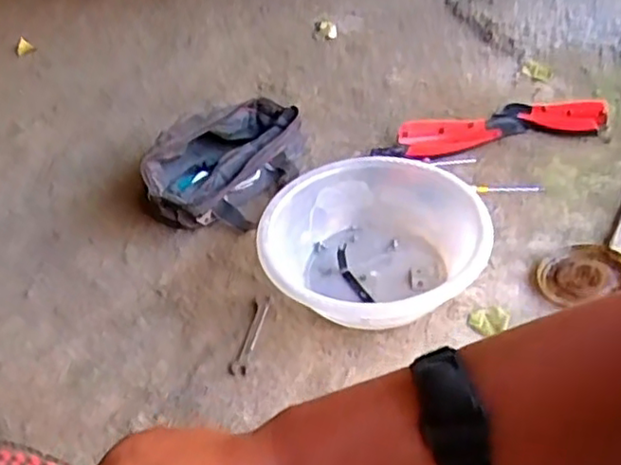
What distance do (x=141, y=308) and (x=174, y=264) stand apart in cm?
9.6

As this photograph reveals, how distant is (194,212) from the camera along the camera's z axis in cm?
118.3

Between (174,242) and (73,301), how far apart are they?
0.20 meters

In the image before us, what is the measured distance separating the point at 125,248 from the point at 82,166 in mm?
328

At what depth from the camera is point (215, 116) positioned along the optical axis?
1259 mm

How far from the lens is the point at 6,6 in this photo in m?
1.86

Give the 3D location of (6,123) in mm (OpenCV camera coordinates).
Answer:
(-705, -253, 1480)

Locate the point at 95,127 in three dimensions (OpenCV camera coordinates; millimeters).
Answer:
(-492, -241, 1473)

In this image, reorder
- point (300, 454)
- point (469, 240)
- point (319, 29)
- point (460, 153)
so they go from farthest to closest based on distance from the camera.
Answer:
point (319, 29)
point (460, 153)
point (469, 240)
point (300, 454)

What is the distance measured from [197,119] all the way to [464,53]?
2.077 ft

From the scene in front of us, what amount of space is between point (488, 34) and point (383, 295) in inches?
30.86

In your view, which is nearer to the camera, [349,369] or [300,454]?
[300,454]

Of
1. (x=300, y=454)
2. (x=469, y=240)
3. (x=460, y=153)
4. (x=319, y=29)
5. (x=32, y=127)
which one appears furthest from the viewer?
(x=319, y=29)

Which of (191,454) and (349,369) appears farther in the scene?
(349,369)

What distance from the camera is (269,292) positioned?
1076mm

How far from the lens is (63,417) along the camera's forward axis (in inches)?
36.87

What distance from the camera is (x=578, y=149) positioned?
3.978ft

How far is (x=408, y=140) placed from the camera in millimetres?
1267

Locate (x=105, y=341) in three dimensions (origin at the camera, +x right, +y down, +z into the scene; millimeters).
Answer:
(-321, 171, 1010)

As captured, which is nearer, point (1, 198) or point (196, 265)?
point (196, 265)

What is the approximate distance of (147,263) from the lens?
1106 mm

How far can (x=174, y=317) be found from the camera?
3.400 ft

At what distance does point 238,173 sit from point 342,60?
547 mm
